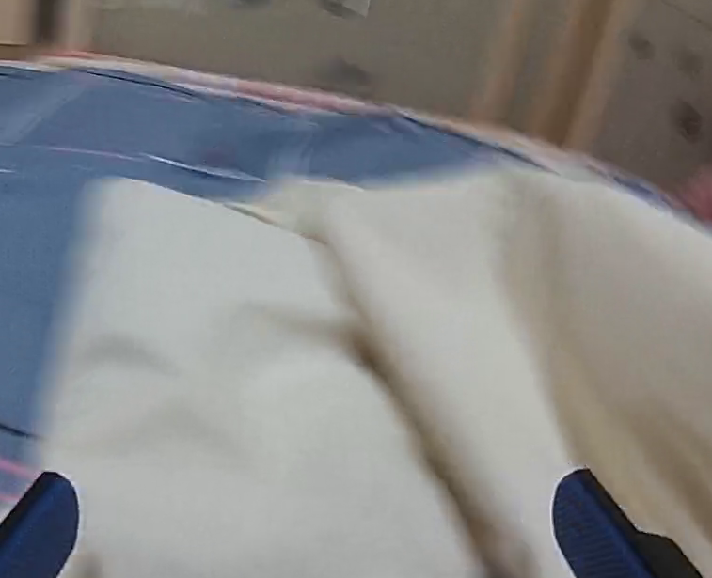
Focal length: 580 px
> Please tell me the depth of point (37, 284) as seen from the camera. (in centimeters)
Roughly 26.5 cm from the viewpoint.
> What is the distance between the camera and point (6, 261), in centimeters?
About 26.9 cm.
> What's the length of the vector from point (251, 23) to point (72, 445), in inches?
Close to 36.7 in.
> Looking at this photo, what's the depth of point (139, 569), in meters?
I'd say 0.132 m.
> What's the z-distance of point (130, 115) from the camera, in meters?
The depth is 0.584 m.
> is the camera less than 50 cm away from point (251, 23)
No.
